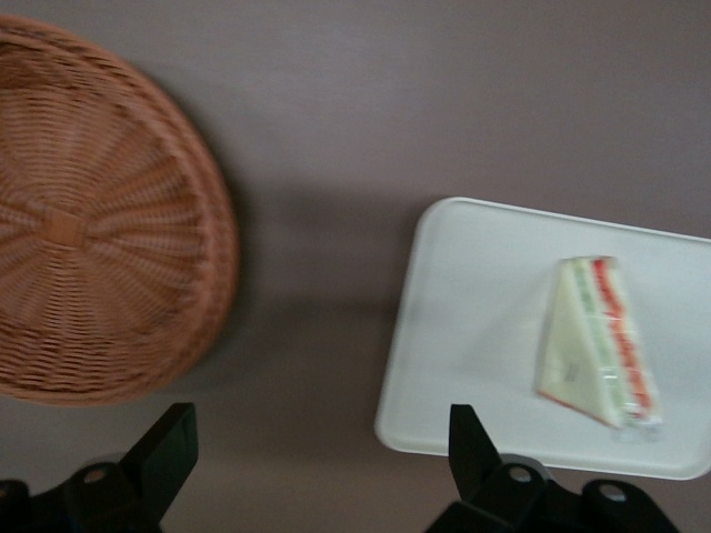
**How far away does the basket located at [89, 222] sit from the point where this was shot?**
Looks like 35.5 cm.

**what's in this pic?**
A wrapped sandwich-like wedge on a white tray, with a round woven basket to the left and black gripper parts along the bottom edge.

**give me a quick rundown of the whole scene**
The camera looks down on a plain greyish surface with a round wicker basket on the left, partly cut off, and a white tray on the right. A clear-wrapped triangular wedge that looks like a sandwich sits on the tray. Two black gripper fingers poke in from the bottom, and neither is holding anything.

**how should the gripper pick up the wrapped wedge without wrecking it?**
Close gently across its narrow sides with low force, since it looks soft and could squash.

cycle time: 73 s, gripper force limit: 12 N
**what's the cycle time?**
The cycle time is 73 s.

